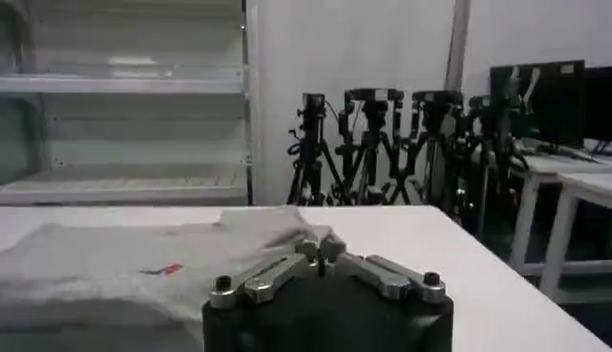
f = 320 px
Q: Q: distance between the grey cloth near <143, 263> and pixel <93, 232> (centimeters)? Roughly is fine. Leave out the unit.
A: 19
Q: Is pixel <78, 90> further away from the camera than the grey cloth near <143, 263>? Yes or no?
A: Yes.
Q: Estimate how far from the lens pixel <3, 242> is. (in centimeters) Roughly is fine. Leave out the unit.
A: 58
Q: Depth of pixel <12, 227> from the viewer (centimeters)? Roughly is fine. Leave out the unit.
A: 64
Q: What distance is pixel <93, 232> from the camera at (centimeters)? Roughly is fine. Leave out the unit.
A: 62
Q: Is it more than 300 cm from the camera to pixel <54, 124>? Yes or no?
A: No.
